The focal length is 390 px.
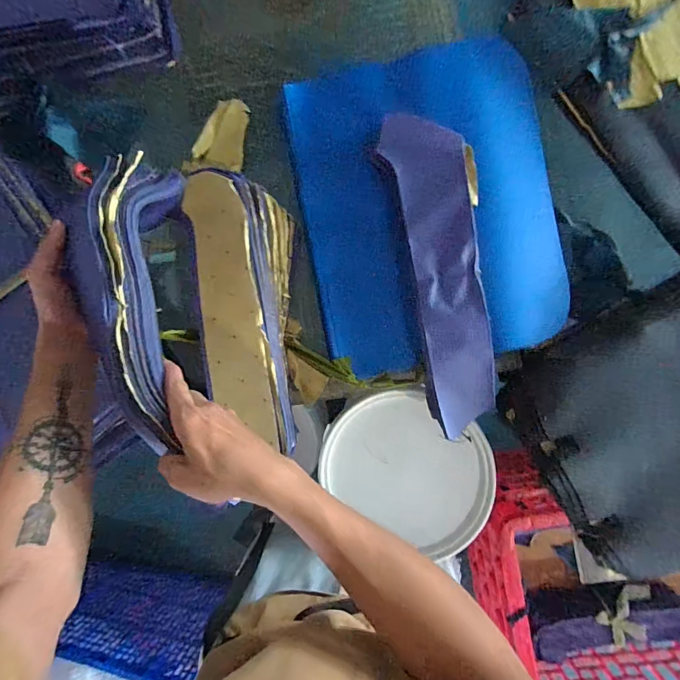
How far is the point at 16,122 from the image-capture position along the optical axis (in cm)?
66.0

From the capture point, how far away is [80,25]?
2.073ft

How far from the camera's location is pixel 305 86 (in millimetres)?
622

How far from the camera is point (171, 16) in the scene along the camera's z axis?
2.170 ft

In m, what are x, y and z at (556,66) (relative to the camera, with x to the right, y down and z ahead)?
(0.361, -0.457, 0.660)

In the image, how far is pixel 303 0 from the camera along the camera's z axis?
2.255ft

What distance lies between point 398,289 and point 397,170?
177 mm

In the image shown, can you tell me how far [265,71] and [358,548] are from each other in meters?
0.787

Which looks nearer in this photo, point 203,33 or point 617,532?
point 617,532

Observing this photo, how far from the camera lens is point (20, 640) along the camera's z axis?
275mm

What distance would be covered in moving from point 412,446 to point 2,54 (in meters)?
0.924

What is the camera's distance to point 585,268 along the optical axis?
0.644 metres

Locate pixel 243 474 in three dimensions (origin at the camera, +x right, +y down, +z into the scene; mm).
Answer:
(-82, 115, 337)

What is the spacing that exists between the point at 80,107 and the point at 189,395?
635 mm

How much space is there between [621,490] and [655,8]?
2.499 feet

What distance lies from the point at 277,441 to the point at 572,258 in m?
0.554

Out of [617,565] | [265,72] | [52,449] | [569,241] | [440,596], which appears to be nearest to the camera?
[440,596]

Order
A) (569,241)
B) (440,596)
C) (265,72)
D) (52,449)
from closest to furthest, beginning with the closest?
(440,596) → (52,449) → (569,241) → (265,72)

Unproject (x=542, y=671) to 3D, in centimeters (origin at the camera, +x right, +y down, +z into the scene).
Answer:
(57.6, 94.3, 112.3)

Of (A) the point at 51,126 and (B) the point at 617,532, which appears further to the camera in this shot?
(A) the point at 51,126

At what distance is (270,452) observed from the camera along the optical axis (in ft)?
1.200

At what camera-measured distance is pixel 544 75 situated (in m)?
0.668
